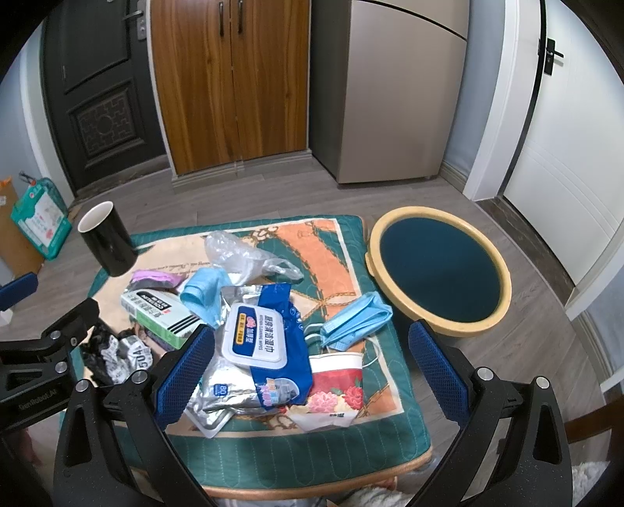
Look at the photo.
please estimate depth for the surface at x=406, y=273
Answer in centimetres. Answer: Approximately 32.9 centimetres.
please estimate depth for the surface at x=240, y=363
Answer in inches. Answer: The camera is 7.5 inches from the surface at x=240, y=363.
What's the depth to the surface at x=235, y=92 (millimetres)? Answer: 715 millimetres.
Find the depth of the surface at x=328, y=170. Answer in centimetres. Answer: Roughly 104.5 centimetres.
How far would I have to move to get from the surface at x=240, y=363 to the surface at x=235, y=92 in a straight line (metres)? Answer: Roughly 0.915 metres in a straight line.
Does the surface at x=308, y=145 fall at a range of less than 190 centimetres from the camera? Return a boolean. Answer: True
